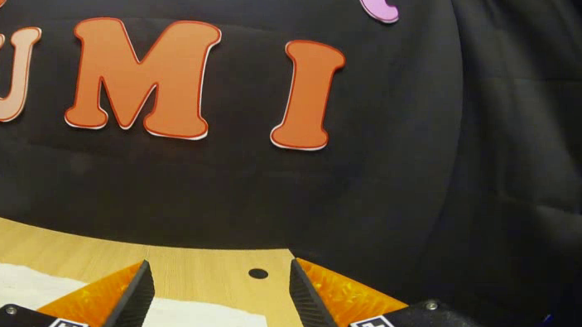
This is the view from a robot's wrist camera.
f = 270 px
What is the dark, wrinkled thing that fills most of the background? It looks like a black cloth or sheet hung up as a backdrop.
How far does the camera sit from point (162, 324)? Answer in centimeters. about 36.1 centimetres
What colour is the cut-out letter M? Orange
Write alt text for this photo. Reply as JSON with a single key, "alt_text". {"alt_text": "View past two gripper fingers toward a pale wooden surface, with large cut-out letters on a dark backdrop behind it."}
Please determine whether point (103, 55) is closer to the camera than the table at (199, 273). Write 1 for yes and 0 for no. 1
